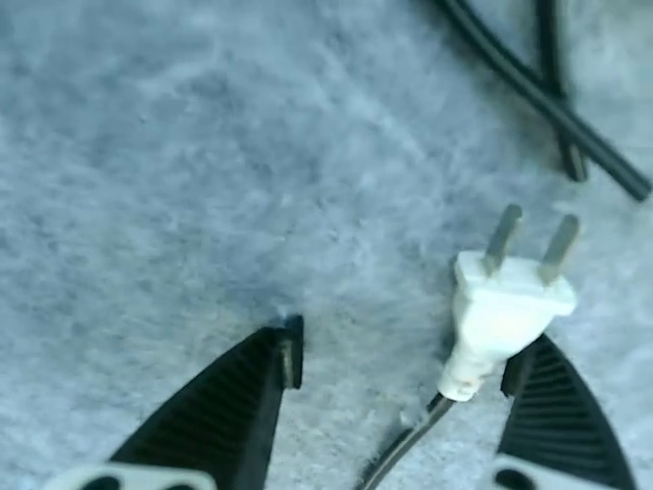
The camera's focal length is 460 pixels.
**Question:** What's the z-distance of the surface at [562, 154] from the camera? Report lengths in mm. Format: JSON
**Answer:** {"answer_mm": 98}

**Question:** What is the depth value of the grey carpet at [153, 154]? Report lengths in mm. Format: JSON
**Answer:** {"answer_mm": 101}

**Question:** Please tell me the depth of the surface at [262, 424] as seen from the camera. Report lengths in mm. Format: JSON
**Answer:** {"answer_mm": 98}

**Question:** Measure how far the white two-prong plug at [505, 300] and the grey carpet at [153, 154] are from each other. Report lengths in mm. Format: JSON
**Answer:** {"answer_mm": 86}

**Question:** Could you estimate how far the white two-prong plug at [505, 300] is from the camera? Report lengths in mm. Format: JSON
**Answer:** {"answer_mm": 107}

